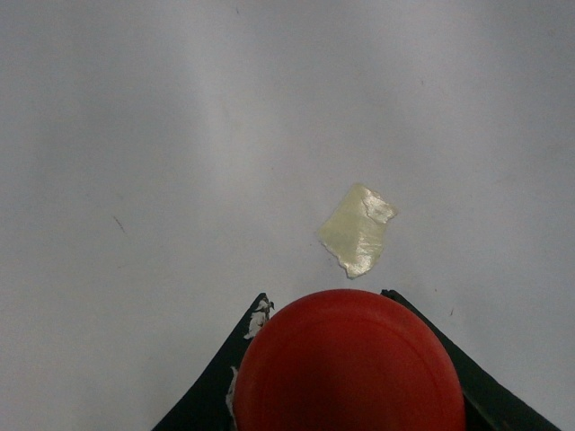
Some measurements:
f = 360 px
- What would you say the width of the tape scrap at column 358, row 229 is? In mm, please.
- ~24 millimeters
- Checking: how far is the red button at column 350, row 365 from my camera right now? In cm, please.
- ~6 centimeters
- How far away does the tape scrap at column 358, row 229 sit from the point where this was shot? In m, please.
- ~0.15 meters
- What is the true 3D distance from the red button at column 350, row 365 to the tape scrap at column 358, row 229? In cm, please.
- ~9 centimeters
